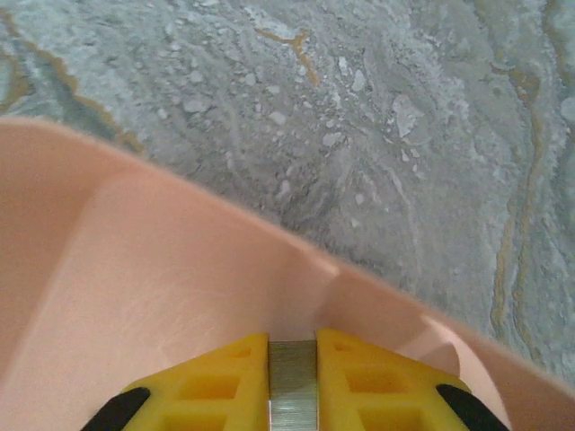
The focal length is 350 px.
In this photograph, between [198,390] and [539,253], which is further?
[539,253]

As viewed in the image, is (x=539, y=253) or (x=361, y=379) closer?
(x=361, y=379)

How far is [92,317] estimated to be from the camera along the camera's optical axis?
0.10 meters

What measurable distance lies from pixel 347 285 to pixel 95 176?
7.5cm

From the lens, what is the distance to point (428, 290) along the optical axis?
0.332 feet

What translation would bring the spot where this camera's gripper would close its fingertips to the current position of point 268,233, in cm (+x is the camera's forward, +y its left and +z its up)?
(0.2, 0.7, 3.1)

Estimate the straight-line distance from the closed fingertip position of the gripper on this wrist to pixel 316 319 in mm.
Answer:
11

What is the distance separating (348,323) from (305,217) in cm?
3.3

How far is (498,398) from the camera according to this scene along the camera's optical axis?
0.10 m

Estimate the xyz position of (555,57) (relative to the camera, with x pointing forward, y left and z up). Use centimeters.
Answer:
(9.5, -7.3, 4.3)

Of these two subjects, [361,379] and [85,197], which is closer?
[361,379]

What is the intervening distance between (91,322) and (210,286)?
36 millimetres

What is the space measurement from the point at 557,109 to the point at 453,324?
0.07 metres

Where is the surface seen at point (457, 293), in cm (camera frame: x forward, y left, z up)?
(10.1, -4.9, -2.2)

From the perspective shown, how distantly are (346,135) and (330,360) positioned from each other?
5.8 centimetres

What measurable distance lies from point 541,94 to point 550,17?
0.02 meters

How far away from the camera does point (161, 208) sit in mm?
95

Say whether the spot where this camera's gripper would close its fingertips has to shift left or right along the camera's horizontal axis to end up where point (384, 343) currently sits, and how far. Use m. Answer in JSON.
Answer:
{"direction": "right", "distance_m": 0.026}

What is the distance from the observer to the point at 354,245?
0.325 feet

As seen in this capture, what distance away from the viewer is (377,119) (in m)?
0.10

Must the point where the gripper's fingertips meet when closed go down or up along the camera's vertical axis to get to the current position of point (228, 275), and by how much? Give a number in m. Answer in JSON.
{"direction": "up", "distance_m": 0.019}

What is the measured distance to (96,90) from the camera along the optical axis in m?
0.09

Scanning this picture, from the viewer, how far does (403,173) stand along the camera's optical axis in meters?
0.10

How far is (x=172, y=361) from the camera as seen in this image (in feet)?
0.33

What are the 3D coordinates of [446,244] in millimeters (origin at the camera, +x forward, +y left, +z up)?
(100, -45, -8)
